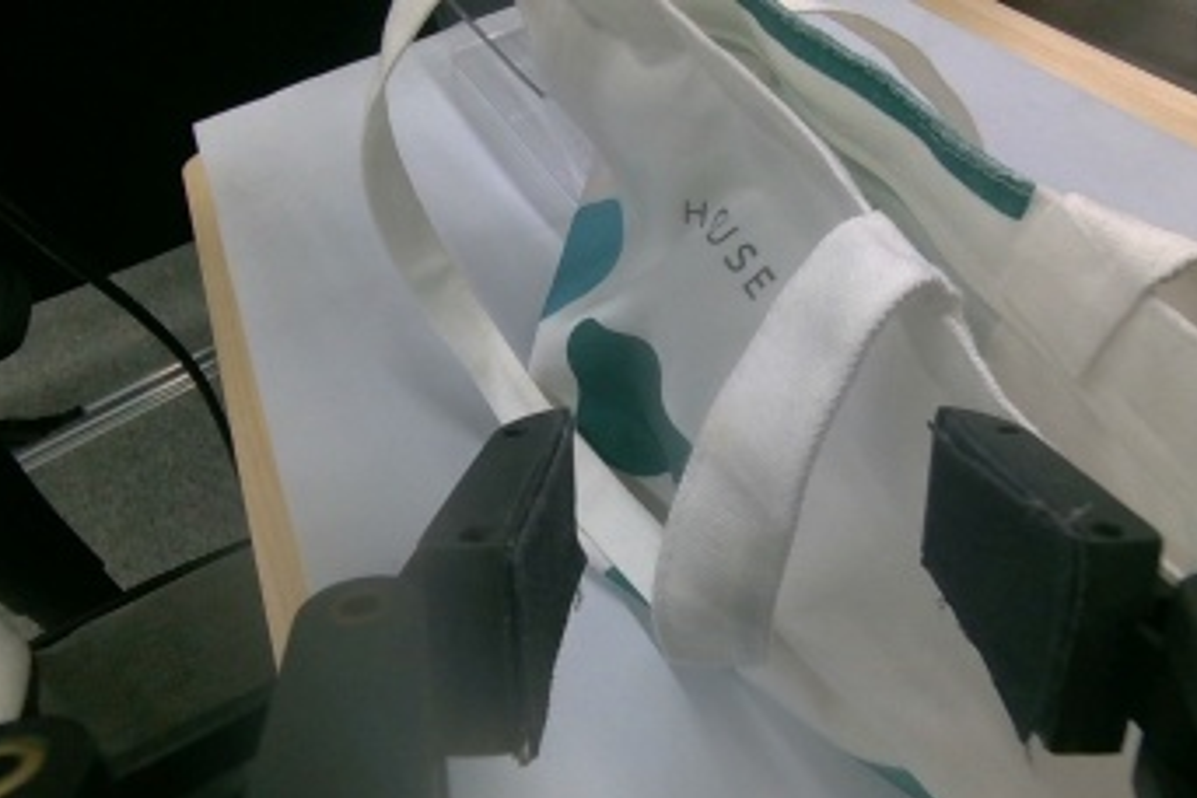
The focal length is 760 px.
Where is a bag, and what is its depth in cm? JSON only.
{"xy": [827, 278], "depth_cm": 11.9}
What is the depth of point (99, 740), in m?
0.38
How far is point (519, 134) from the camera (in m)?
0.50
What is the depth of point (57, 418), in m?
1.35
